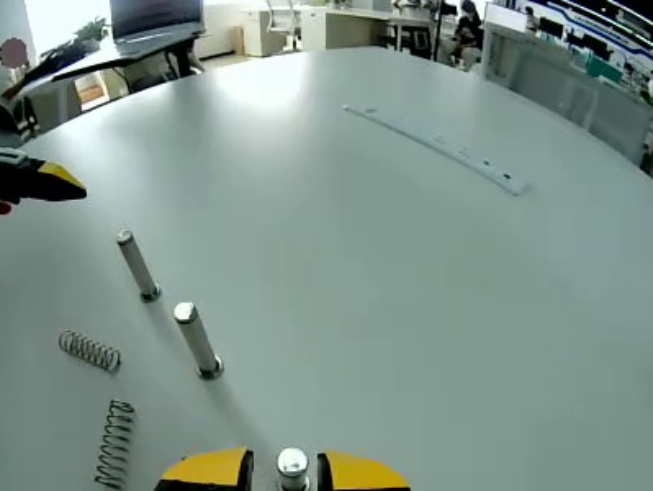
### Which has more distance from the camera: the spot at pixel (434,103) or the end pin seen at (293,470)?
the spot at pixel (434,103)

### Farther one, the spot at pixel (434,383) or the spot at pixel (308,257)?
the spot at pixel (308,257)

### What's the spatial distance between the end pin seen at (293,470) and the spot at pixel (280,465)?
0.5 cm

### Is it more than 30 cm from the camera to the spot at pixel (280,465)? True or false?
false

### The spot at pixel (434,103) and the spot at pixel (342,143): distance?
28.3 cm

